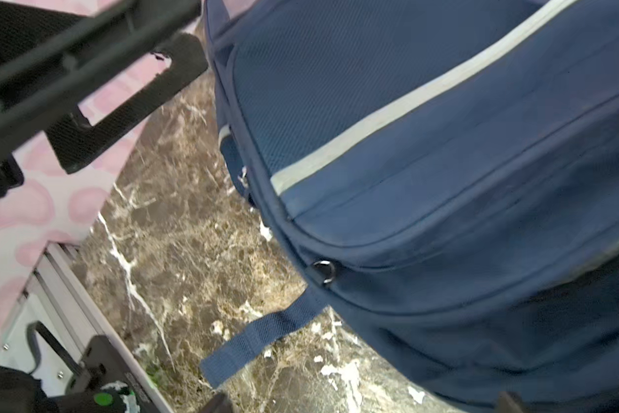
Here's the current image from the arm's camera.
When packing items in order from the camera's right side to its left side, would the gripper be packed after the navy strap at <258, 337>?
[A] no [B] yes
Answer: [A]
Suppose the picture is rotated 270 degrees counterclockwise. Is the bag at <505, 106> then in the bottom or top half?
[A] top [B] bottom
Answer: [B]
